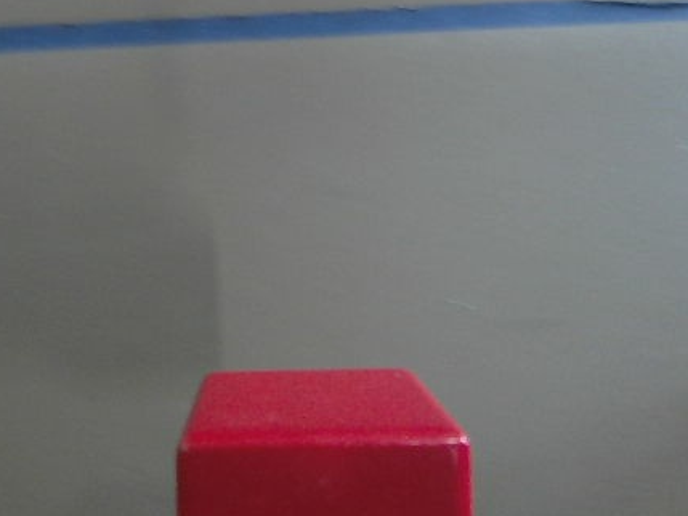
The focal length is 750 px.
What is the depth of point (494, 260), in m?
0.27
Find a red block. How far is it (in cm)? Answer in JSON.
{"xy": [308, 463], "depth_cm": 13.2}
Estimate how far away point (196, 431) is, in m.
0.14
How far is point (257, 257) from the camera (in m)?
0.27
